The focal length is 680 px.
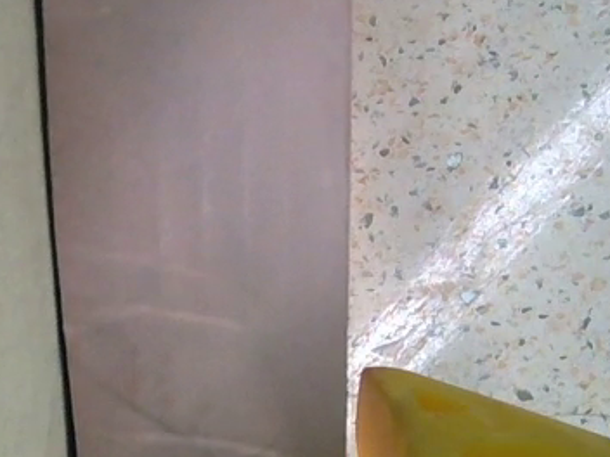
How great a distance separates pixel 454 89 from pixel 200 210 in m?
0.14

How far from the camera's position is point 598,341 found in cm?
21.6

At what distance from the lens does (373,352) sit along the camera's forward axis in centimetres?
21.4

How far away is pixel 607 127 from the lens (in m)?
0.20

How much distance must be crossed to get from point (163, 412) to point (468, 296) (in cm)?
14.4

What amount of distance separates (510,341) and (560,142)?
0.200 ft

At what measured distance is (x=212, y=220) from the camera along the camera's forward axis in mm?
75

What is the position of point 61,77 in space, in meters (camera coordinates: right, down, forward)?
(-0.025, -0.016, 0.066)

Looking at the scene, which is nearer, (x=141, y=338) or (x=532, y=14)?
(x=141, y=338)

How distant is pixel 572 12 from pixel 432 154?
54 mm

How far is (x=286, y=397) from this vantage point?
8.4 cm

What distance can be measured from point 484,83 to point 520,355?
8.3 cm

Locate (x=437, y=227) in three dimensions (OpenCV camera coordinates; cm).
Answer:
(3.8, -0.1, 20.5)

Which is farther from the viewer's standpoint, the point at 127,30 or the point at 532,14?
the point at 532,14

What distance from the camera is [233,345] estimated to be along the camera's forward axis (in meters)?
0.08

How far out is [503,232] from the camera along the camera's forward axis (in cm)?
20.6

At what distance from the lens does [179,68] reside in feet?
0.23

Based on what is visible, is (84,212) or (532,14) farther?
(532,14)

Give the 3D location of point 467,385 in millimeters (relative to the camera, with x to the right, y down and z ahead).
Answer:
(48, 47, 218)

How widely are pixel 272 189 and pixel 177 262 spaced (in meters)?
0.01

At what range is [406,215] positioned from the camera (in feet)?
0.67
